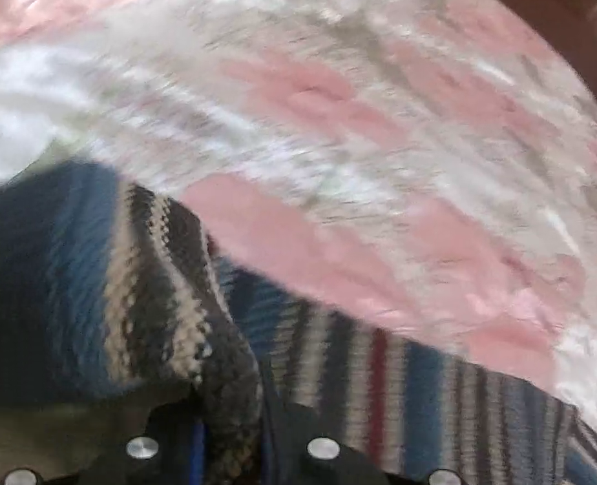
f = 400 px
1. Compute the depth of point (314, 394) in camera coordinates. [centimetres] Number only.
17.2
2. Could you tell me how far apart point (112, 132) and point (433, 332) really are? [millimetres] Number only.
231
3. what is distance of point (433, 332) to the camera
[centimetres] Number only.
23.8
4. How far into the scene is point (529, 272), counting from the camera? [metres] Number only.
0.340
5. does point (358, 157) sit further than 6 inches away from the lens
Yes
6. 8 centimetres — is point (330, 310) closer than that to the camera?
No
